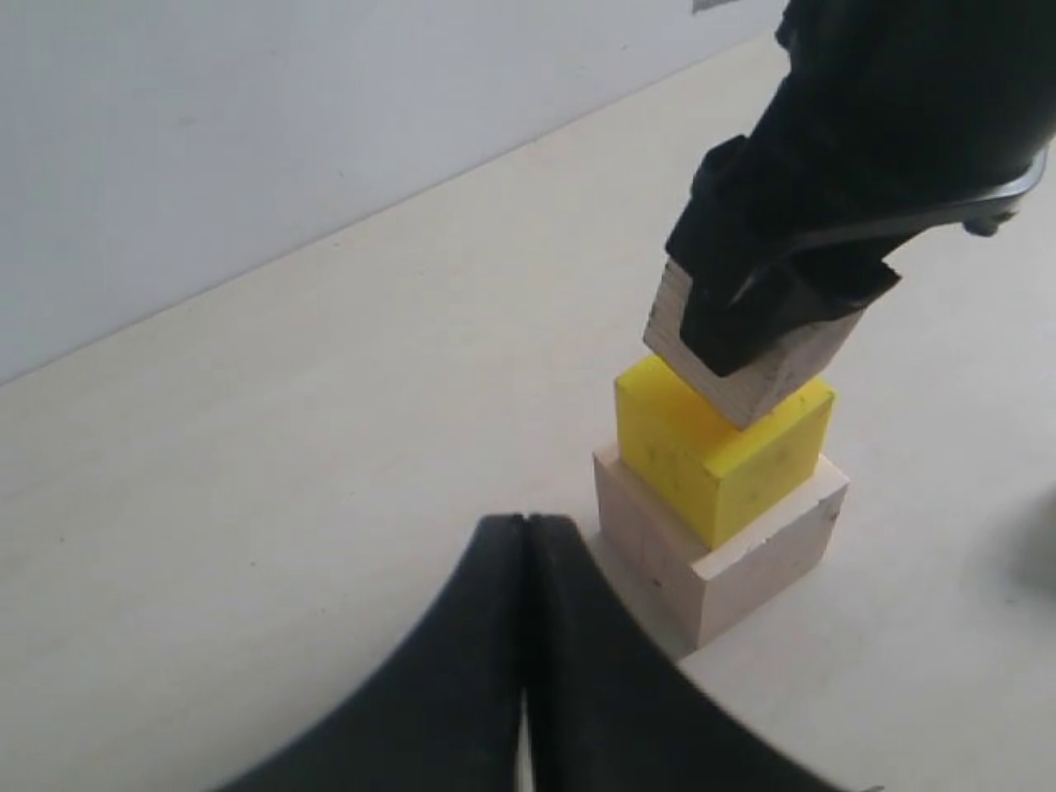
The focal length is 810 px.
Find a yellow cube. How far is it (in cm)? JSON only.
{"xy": [720, 474], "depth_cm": 29.2}
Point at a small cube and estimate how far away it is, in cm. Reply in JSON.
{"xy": [710, 586], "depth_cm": 33.4}
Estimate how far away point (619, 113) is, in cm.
66.0
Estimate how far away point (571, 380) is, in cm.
49.6
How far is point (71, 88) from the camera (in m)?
0.454
